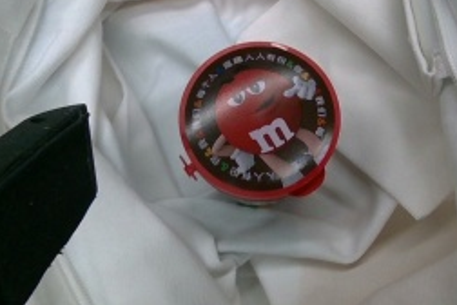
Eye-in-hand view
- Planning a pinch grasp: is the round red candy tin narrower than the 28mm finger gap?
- No.
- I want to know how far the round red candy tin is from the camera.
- The round red candy tin is at a depth of 155mm.
